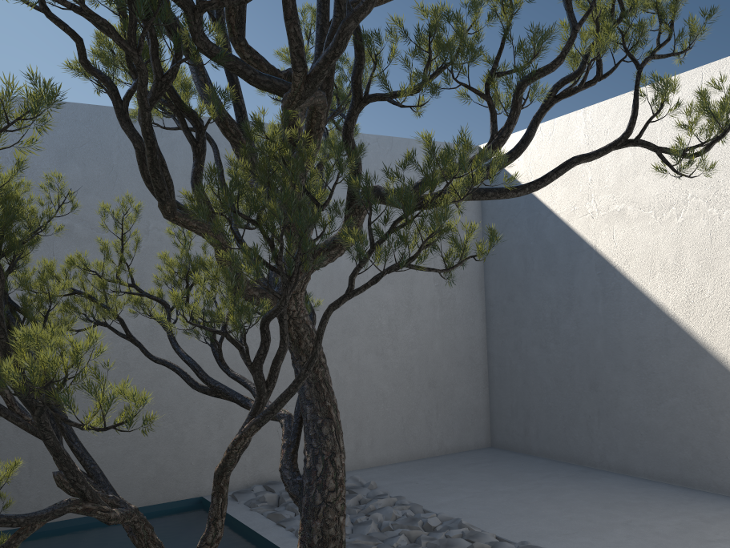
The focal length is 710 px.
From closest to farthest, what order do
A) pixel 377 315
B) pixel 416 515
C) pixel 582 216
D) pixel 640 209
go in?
pixel 416 515
pixel 640 209
pixel 582 216
pixel 377 315

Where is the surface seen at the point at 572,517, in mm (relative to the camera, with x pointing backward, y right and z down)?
(-4088, 1232, 1446)

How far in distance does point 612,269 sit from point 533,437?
163 cm

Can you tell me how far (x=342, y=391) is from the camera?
5669 millimetres

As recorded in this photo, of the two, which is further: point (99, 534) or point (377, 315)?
point (377, 315)

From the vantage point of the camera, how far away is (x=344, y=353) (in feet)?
18.7

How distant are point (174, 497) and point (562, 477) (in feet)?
9.21

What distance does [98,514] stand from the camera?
1.70 meters

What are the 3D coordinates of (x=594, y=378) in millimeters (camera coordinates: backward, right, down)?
(-5342, 1758, 797)

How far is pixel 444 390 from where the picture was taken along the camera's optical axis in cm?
617

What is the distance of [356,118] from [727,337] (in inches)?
136

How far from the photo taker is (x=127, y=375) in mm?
4853

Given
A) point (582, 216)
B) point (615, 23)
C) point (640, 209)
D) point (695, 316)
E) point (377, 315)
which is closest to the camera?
point (615, 23)

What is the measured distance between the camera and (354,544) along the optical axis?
3.68 m

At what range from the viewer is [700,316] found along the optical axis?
4.59m

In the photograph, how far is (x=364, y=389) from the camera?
5.77m

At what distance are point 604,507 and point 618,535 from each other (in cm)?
55

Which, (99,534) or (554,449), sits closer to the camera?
(99,534)

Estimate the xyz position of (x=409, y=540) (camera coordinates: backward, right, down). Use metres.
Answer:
(-3.83, 0.24, 1.48)

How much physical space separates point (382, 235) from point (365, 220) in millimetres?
4140

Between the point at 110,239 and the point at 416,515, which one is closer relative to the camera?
the point at 416,515

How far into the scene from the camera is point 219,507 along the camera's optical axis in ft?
6.74

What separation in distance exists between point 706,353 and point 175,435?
364 centimetres
